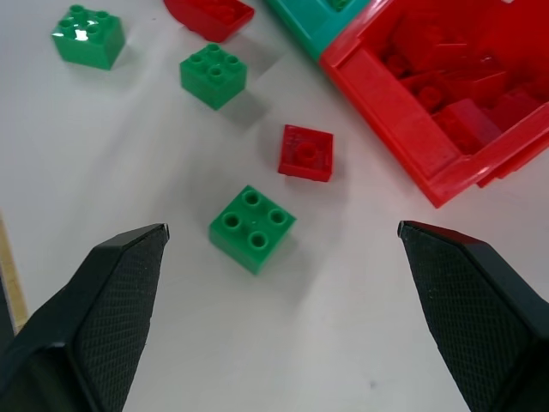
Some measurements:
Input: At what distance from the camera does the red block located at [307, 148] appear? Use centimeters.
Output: 21.6 cm
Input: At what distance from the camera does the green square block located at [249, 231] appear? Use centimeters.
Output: 17.4 cm
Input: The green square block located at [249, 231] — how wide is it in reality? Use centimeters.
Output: 3.3 cm
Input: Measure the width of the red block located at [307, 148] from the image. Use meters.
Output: 0.032 m
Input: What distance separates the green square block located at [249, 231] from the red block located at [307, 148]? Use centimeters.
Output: 7.3 cm
